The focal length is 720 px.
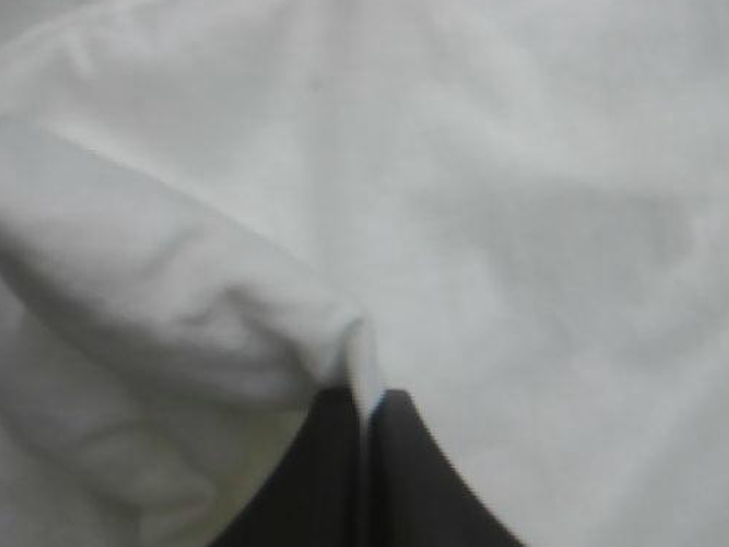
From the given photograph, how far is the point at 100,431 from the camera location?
14.7 centimetres

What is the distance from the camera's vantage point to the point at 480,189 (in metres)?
0.173

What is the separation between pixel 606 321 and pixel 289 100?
0.094 metres

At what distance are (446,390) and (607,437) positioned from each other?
1.69 inches

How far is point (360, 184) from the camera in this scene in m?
0.169

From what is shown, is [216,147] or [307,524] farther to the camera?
[216,147]

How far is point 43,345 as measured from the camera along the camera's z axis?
0.150 meters

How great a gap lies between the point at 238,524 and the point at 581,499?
12.4 cm

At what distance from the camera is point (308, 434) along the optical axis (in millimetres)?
99

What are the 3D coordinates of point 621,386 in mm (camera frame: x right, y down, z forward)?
(64, 28, 182)

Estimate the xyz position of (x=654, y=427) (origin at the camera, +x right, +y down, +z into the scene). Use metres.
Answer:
(0.073, 0.039, 0.185)

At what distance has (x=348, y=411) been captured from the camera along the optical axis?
107 millimetres

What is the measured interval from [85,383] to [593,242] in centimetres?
12.0

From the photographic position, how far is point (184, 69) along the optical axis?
0.161 metres

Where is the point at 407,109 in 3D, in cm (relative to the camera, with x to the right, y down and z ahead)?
(1.0, -3.9, 17.1)

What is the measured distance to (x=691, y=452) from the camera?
18.7cm

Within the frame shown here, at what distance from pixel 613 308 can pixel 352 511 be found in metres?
0.108

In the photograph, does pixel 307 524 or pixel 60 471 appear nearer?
pixel 307 524

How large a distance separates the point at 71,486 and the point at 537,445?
4.15 inches

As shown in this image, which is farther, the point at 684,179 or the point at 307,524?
the point at 684,179

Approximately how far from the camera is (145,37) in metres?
0.159
